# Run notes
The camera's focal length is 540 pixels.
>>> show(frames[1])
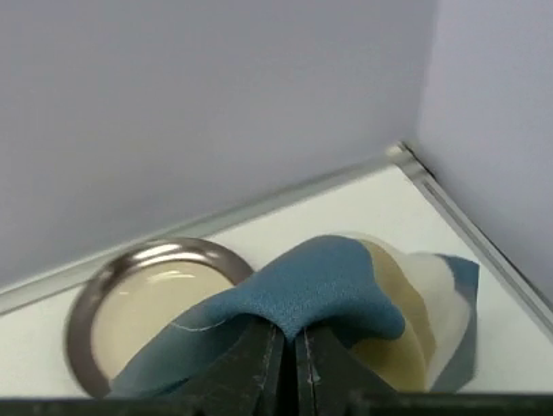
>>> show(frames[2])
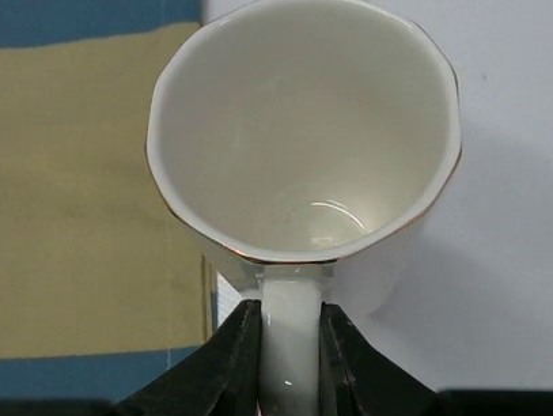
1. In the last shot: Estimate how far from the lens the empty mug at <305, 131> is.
18.4 cm
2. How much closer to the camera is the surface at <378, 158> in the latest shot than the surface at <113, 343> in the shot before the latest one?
42.9 cm
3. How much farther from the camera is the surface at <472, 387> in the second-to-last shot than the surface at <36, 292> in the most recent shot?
24.4 cm
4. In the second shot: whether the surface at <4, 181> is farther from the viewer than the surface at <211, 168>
yes
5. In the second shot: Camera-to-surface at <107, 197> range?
31.4 cm
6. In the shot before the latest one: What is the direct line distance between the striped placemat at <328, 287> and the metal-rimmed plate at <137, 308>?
54.9 cm
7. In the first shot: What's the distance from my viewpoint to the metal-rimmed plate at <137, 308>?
63.7 cm
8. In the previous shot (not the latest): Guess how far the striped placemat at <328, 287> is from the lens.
12.7 cm
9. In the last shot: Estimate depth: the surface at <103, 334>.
28.8 cm
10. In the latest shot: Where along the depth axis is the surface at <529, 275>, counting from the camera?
27.8 cm
